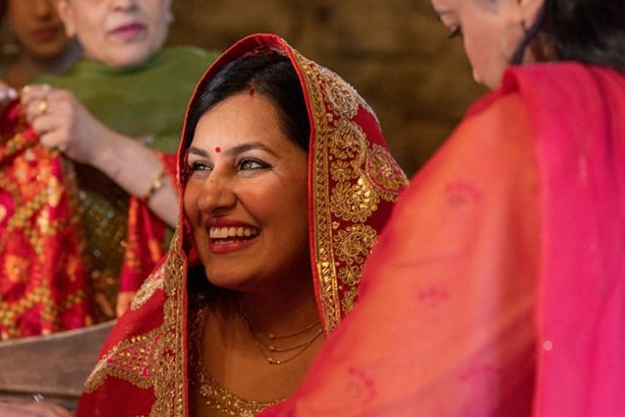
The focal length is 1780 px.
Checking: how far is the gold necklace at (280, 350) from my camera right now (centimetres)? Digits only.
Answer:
202
